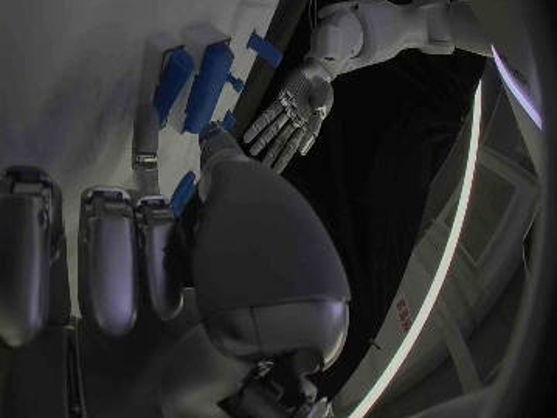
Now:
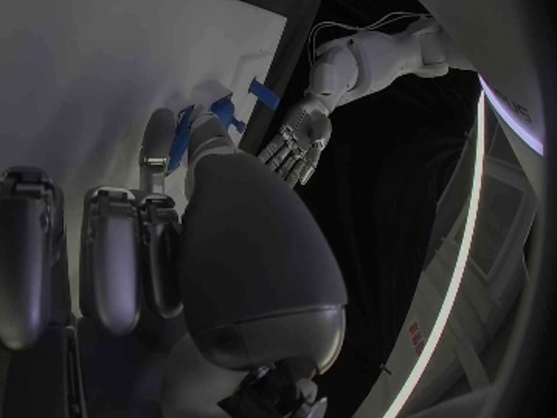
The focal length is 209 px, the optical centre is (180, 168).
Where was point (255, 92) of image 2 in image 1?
[254, 47]
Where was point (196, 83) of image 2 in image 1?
[188, 22]
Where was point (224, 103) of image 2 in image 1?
[220, 48]
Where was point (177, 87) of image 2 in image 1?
[164, 25]
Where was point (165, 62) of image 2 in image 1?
out of view
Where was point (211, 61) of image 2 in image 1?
out of view
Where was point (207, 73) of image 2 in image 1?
[201, 13]
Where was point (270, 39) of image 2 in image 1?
out of view
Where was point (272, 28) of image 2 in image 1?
out of view
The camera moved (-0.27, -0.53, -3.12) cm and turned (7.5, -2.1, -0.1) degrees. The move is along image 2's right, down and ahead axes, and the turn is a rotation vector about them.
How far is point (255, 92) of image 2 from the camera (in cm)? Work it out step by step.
Same point in image 1: (254, 47)
Lens distortion: too large to triangulate
Depth by eye ≈ 27.6 cm
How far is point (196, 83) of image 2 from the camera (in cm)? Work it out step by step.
Same point in image 1: (188, 22)
Lens distortion: too large to triangulate
Depth by eye ≈ 17.8 cm
